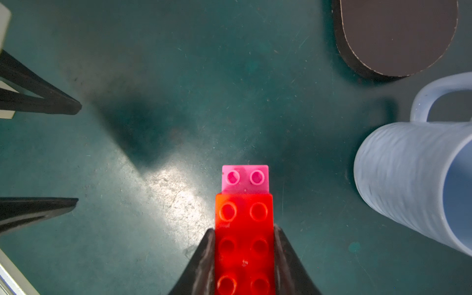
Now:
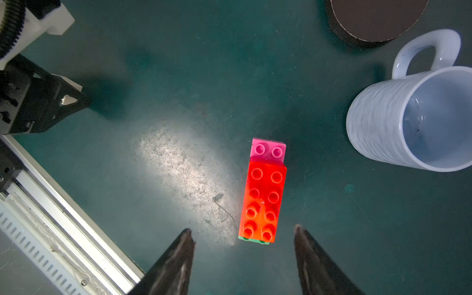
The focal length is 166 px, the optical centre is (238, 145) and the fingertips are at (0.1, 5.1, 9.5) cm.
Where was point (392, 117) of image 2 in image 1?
[427, 180]
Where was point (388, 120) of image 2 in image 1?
[420, 182]
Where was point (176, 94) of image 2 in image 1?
[145, 115]
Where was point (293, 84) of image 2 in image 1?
[292, 115]
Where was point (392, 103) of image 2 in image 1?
[425, 161]
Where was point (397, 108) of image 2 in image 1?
[435, 169]
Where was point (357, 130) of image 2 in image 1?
[369, 181]
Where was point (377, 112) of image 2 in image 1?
[401, 167]
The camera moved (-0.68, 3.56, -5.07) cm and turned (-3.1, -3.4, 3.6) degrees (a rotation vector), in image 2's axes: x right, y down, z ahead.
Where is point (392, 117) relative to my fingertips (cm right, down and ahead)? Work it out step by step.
Match in image 1: (427, 180)
Lens distortion: small
With the camera's turn undone = (427, 180) rotated by (3.1, 3.4, -3.6) degrees = (451, 160)
Parallax in x = 451 - 392 = 59 px
Pixels from centre = 451 - 238 = 213 px
Depth = (focal length * move right - pixels from centre * move ahead) / parallax = (166 * (-0.68) - 213 * (-5.07)) / 59 = (-112.88 - (-1079.91)) / 59 = 967.03 / 59 = 16.4 cm
Right of the camera ~ 15.3 cm
Down from the camera ~ -2.6 cm
From the fingertips = (right, down, depth) - fingertips = (15.3, -2.6, 16.4) - (0.1, 5.1, 9.5) = (15.2, -7.7, 6.9) cm
Between the fingers? no
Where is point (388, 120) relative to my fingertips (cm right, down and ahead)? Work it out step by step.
Match in image 1: (420, 182)
Lens distortion: small
With the camera's turn undone = (420, 182) rotated by (3.1, 3.4, -3.6) degrees = (443, 162)
Parallax in x = 443 - 388 = 55 px
Pixels from centre = 443 - 238 = 205 px
Depth = (focal length * move right - pixels from centre * move ahead) / parallax = (166 * (-0.68) - 205 * (-5.07)) / 55 = (-112.88 - (-1039.35)) / 55 = 926.47 / 55 = 16.8 cm
Right of the camera = (x - centre x) * depth / focal length = (388 - 238) * 16.8 / 166 = 15.2 cm
Down from the camera = (y - centre y) * depth / focal length = (120 - 145) * 16.8 / 166 = -2.5 cm
From the fingertips = (right, down, depth) - fingertips = (15.2, -2.5, 16.8) - (0.1, 5.1, 9.5) = (15.1, -7.6, 7.3) cm
Between the fingers? no
